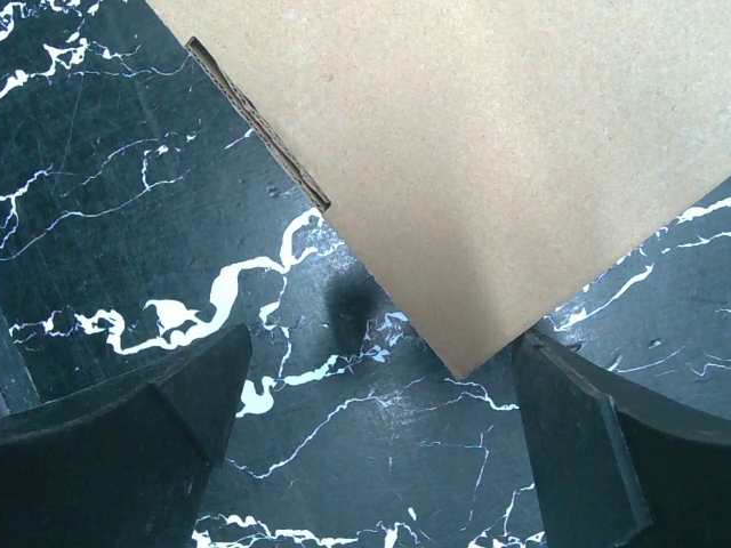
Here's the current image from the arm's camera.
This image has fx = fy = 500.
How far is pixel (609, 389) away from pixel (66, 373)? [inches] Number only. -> 9.2
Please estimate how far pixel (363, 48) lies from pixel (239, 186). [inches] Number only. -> 3.8
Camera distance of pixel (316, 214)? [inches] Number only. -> 8.0
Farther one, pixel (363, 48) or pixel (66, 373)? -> pixel (66, 373)
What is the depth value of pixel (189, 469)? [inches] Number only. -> 4.3
